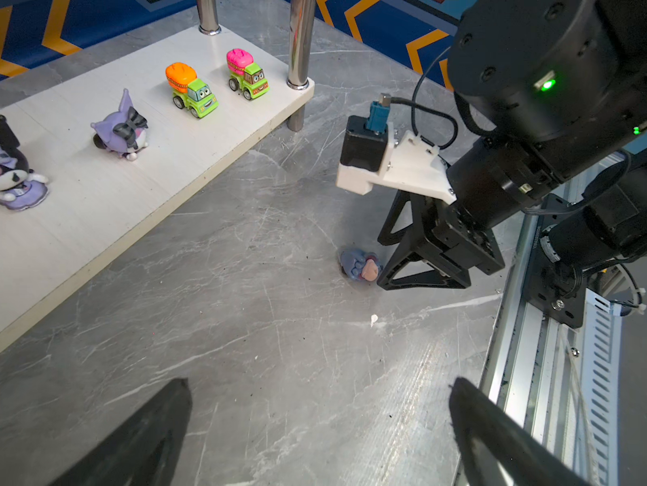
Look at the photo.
Question: After turning this image a quarter turn counterclockwise, is the purple horned toy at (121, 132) above or below the glossy blue figurine?
Answer: below

Question: If the purple horned toy were knocked straight sideways toward the farther of the photo's left and right edges, which edge would it head for, left or right?
Answer: right

Question: Gripper's trailing side when heading for the glossy blue figurine, camera view: left or right?
Answer: left

Question: Would a line sliding down from the top of the photo reach the purple horned toy before the glossy blue figurine?
Answer: yes

